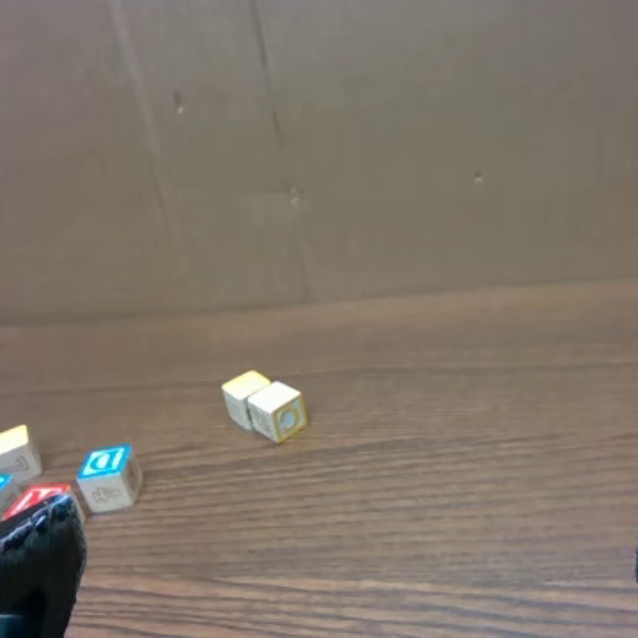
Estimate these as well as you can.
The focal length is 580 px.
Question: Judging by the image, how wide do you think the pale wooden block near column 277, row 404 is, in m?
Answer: 0.044 m.

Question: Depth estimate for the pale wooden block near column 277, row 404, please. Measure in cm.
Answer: 42.4 cm.

